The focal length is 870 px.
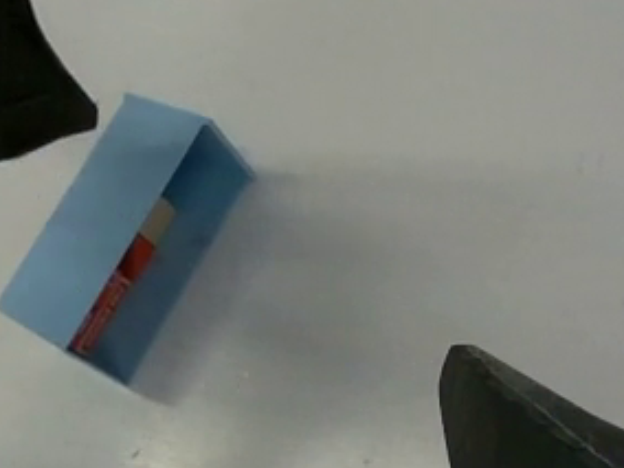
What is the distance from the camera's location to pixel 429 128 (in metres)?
0.558

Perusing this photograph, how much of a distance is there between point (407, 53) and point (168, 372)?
0.264m

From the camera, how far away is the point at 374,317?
0.514 metres

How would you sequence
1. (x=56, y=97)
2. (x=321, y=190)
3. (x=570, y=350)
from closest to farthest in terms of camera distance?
(x=56, y=97) < (x=570, y=350) < (x=321, y=190)

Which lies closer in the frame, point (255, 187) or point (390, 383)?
point (390, 383)

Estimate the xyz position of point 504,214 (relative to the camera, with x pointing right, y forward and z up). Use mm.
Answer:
(110, 517, 11)

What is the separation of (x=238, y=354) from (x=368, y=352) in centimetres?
8.2

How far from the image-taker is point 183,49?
0.659 metres

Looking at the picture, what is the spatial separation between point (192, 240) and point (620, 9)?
30.4cm

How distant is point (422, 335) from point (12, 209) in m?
0.337

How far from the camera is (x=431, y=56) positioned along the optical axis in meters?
0.582

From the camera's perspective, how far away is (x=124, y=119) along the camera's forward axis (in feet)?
1.804

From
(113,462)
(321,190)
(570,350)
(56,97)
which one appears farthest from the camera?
(321,190)

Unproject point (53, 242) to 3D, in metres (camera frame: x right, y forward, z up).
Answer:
(-0.161, 0.525, -0.006)

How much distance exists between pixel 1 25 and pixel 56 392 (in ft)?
0.958

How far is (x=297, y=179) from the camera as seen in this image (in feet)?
1.882

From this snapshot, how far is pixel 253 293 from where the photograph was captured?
1.794ft

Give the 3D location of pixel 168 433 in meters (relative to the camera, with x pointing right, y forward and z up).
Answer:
(-0.089, 0.524, -0.123)

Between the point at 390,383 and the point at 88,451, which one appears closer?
the point at 390,383

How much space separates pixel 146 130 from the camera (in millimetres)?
538

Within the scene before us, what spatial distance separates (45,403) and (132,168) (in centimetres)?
17.2

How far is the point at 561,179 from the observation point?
1.691 ft
